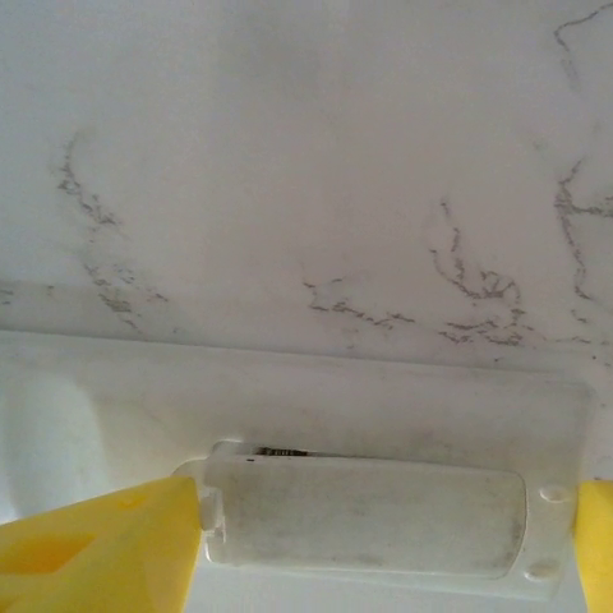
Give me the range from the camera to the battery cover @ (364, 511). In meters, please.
Approx. 0.094 m.
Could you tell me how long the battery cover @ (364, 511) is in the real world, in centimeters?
Approx. 5.8 cm.
